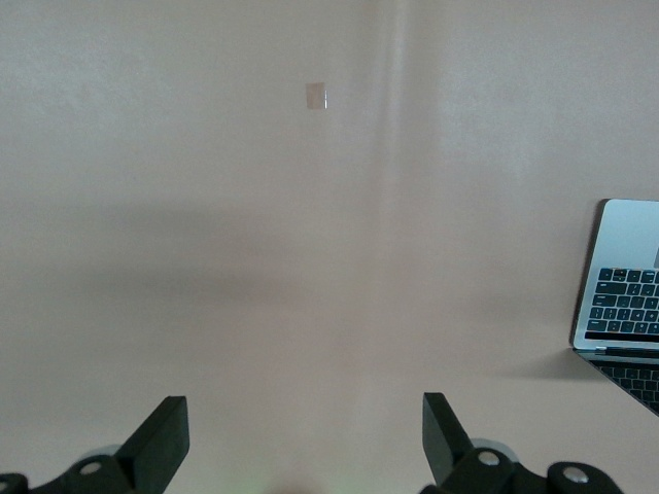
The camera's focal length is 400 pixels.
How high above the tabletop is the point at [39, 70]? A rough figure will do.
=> Approximately 0 inches
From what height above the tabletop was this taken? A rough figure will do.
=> Approximately 20 inches
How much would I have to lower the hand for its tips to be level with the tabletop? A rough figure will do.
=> Approximately 14 inches
